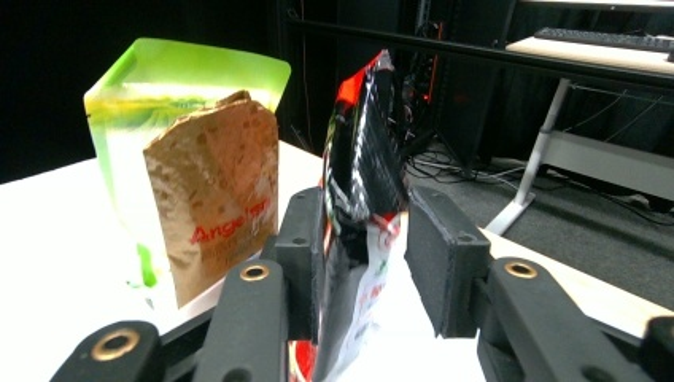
How far is the brown bag at column 218, row 215 located from the red bag at column 361, row 199? 5.9 in.
Distance from camera to the brown bag at column 218, row 215 minus distance to the red bag at column 361, row 199: what is it? 5.0 in.
Is the separation between the surface at column 601, row 56 and the camera under 18 in? No.
So how far away from us is the surface at column 61, row 31 in this picture? 37.8 in.
Camera distance of the surface at column 218, row 31? 51.6 in.
What's the range from the camera to the surface at column 644, row 257? 53.6 in.
What distance separates the surface at column 218, row 31 from the surface at column 344, row 258? 56.7 in.
how far apart the surface at column 644, row 257 and the surface at column 340, row 171 70.1 in.
